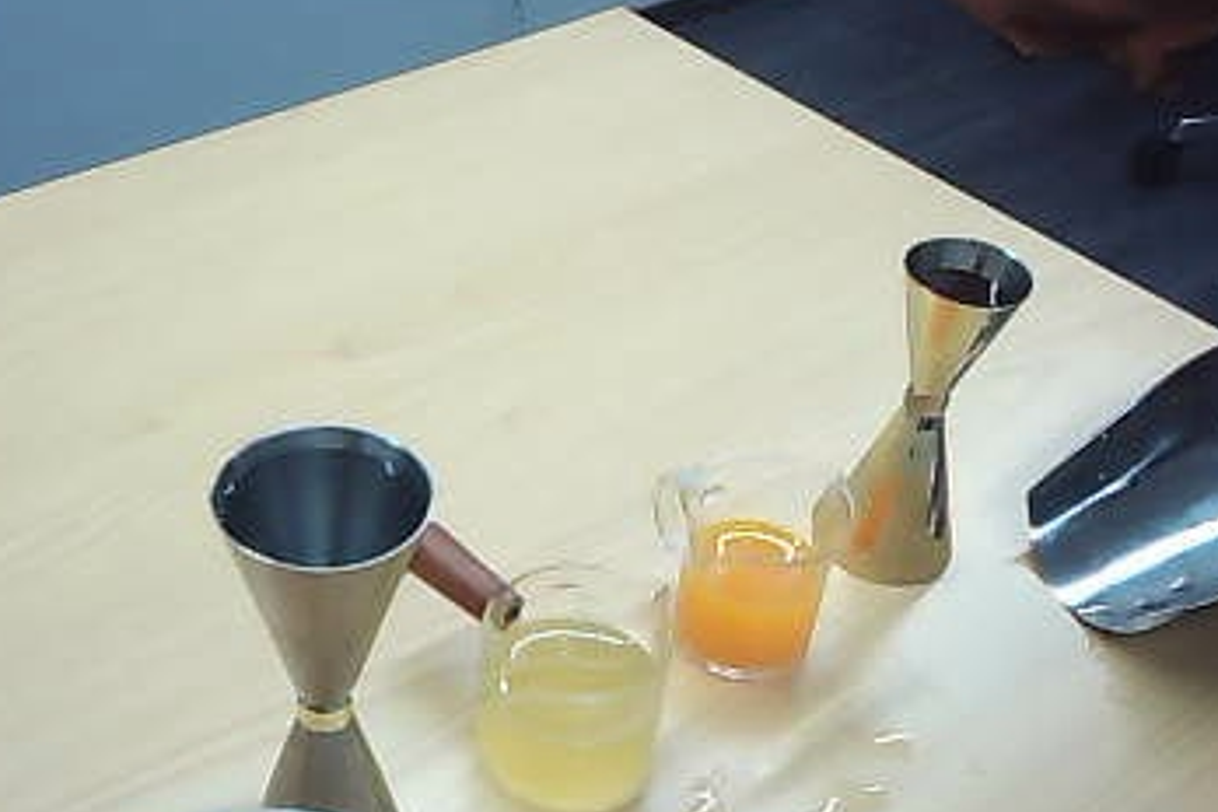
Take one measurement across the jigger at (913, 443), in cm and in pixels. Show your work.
True size ≈ 13.1 cm
Edge pixels: (868, 579), (980, 244)
Size in the image = sqrt((980 - 868)^2 + (579 - 244)^2) = 353 px
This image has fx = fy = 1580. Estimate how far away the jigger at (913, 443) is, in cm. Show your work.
Distance = focal length * true size / size in the image = 1580 * 13.1 / 353 = 58.6 cm
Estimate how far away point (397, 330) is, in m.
0.702
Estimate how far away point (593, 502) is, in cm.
62.4
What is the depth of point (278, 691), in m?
0.538
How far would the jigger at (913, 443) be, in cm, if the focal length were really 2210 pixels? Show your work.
Distance = focal length * true size / size in the image = 2210 * 13.1 / 353 = 82.0 cm
